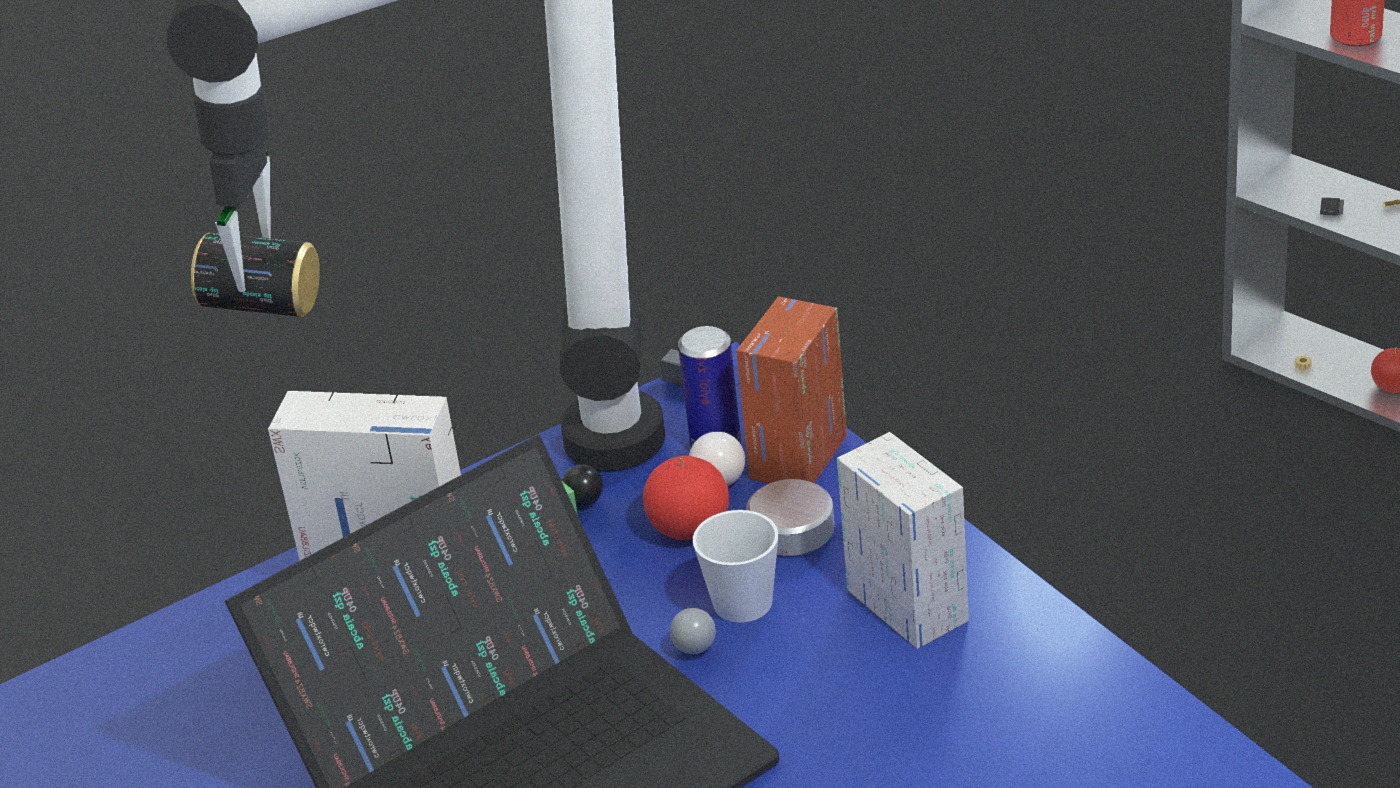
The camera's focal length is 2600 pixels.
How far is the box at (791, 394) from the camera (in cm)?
257.1
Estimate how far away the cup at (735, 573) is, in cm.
245.9
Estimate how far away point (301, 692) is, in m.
2.29
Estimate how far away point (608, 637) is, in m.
2.44
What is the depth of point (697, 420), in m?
2.64
